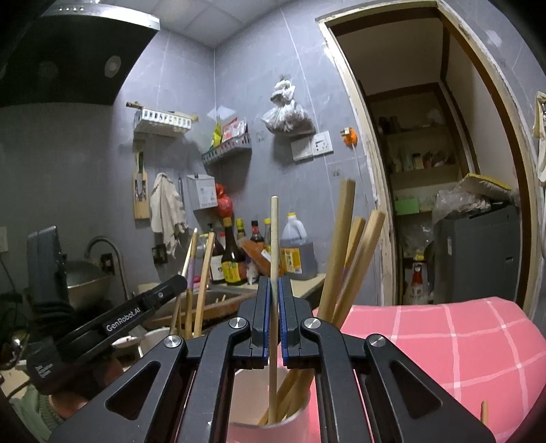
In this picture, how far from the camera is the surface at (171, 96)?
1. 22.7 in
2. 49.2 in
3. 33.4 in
3
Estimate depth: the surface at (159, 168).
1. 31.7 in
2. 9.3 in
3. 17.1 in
1
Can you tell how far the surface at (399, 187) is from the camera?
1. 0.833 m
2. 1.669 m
2
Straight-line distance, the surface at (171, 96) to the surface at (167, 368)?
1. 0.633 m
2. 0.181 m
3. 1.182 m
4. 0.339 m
3
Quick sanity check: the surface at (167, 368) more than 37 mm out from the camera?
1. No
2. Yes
2
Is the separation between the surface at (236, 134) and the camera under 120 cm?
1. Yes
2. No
1
